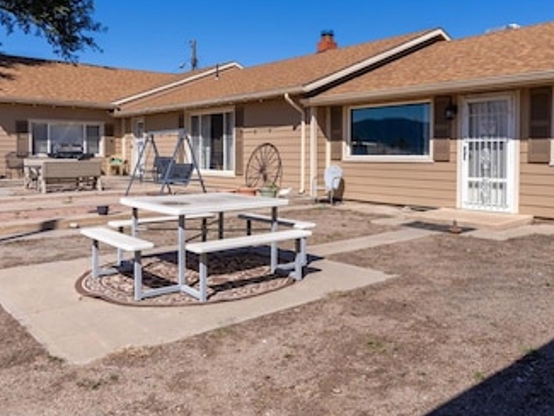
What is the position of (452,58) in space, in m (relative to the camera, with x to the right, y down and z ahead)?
(3.73, -3.16, 10.42)

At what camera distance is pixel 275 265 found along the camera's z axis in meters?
5.36

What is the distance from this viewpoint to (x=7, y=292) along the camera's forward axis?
501 centimetres

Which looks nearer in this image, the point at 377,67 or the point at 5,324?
the point at 5,324

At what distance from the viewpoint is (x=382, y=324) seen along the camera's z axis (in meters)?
3.91

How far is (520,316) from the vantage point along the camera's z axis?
3.99 m

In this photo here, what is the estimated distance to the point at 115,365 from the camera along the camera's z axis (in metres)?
3.36

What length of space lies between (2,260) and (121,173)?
46.6 feet

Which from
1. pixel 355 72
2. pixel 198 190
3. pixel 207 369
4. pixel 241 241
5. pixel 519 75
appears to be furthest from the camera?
pixel 198 190

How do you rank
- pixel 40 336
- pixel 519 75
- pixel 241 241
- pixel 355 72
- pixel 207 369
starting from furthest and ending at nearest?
1. pixel 355 72
2. pixel 519 75
3. pixel 241 241
4. pixel 40 336
5. pixel 207 369

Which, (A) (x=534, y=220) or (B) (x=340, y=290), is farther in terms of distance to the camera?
(A) (x=534, y=220)

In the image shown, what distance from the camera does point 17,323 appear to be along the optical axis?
419 cm

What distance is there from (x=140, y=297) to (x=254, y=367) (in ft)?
5.63

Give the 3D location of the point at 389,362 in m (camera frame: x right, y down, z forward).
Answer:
(0.70, 0.93, 3.26)

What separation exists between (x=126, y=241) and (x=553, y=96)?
6754 mm

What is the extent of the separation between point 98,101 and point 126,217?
11.8m

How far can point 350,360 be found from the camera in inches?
131

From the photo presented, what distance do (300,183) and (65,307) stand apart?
8.23m

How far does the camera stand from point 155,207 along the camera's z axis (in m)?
4.93

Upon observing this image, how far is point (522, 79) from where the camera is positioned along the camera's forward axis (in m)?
7.72

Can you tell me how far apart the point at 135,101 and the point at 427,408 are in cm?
1926

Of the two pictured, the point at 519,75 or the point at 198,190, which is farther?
the point at 198,190

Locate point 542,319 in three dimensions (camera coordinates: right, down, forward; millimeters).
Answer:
(2025, 840, 3886)
